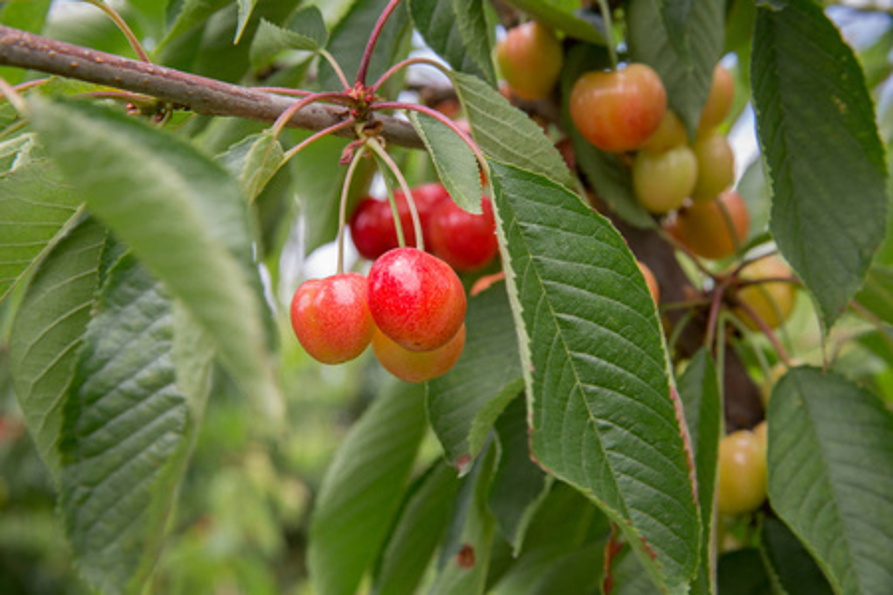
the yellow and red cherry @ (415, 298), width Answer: 2.2 cm
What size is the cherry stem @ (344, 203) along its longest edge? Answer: 3.3 cm
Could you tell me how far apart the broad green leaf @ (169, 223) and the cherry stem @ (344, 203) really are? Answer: 10.6 cm
